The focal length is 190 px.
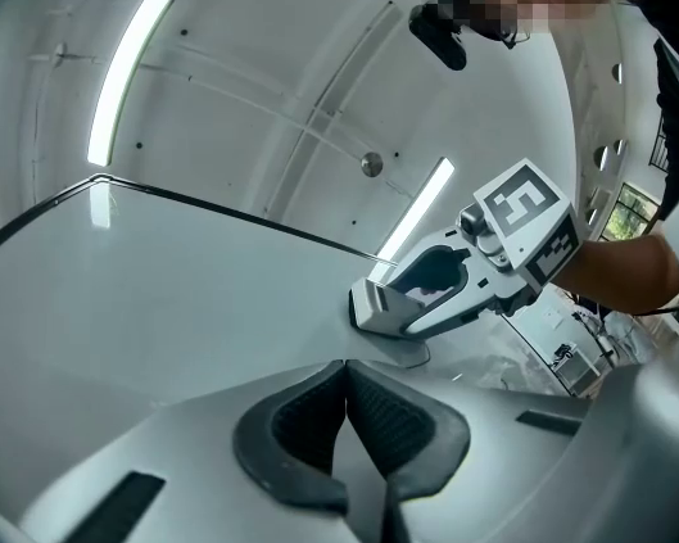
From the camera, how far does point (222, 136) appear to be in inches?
55.75

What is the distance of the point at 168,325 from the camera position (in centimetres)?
10.2

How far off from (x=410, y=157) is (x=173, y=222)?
2899 millimetres

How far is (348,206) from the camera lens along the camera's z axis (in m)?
2.511

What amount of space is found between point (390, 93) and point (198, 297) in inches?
108.66

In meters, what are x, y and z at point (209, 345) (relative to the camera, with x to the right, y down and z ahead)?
(-0.087, 0.050, 0.111)

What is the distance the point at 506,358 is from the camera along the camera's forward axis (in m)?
0.346

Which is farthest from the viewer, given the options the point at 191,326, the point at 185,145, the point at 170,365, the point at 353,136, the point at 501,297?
the point at 353,136

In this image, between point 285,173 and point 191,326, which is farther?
point 285,173

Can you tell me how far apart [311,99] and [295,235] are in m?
1.892

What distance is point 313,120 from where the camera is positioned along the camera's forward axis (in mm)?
1544

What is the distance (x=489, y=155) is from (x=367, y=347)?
4163mm

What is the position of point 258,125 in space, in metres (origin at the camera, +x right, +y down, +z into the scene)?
(-0.758, -1.378, 1.481)

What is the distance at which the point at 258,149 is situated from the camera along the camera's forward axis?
162.1 cm

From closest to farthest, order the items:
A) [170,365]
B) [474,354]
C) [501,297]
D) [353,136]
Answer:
[170,365]
[501,297]
[474,354]
[353,136]

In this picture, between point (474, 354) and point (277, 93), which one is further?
point (277, 93)

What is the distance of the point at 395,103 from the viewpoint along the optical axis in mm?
1846

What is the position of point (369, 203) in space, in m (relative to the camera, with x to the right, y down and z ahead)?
(0.414, -0.953, 2.604)

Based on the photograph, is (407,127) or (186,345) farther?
(407,127)

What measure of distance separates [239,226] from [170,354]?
194mm

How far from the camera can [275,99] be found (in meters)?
1.384

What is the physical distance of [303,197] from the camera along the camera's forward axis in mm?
2195

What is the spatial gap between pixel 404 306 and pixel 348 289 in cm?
7.7
